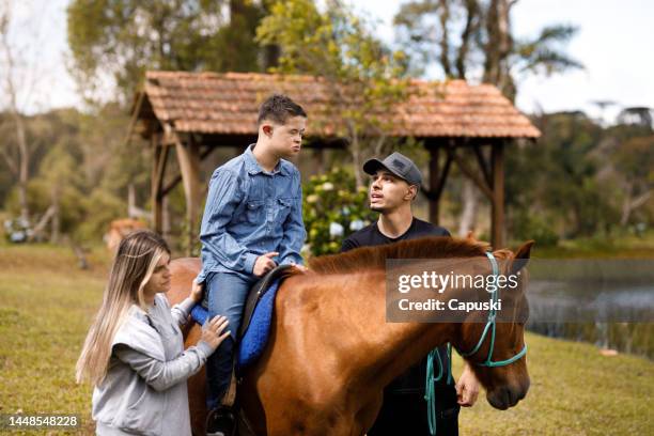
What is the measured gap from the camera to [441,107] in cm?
1445

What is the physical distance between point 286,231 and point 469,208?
2308 centimetres

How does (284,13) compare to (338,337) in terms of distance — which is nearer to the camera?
(338,337)

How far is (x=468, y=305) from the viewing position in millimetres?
2861

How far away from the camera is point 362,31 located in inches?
510

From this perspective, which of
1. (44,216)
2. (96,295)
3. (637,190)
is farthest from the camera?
(637,190)

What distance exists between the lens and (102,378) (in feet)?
9.13

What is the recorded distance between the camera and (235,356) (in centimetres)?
311

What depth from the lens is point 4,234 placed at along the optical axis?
79.4 feet

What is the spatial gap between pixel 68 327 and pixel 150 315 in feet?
22.1

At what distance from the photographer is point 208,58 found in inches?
872

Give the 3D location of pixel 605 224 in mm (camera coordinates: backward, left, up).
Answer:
(-29906, -11446, -286)

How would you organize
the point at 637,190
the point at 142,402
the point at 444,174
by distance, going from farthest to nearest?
1. the point at 637,190
2. the point at 444,174
3. the point at 142,402

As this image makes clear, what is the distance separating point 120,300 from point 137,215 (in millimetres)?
25280

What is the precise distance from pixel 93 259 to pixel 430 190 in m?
9.73

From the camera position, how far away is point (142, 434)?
284 centimetres

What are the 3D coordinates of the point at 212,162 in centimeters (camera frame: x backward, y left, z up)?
(-2638, 417, 200)

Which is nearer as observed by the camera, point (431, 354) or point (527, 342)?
point (431, 354)

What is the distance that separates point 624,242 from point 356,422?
1000 inches

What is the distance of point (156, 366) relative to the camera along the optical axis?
2.79 meters

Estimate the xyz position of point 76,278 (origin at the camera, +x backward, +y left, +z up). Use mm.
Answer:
(-15617, 5380, -1296)

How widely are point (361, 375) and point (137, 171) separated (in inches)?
1243

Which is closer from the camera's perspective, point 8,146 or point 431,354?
point 431,354
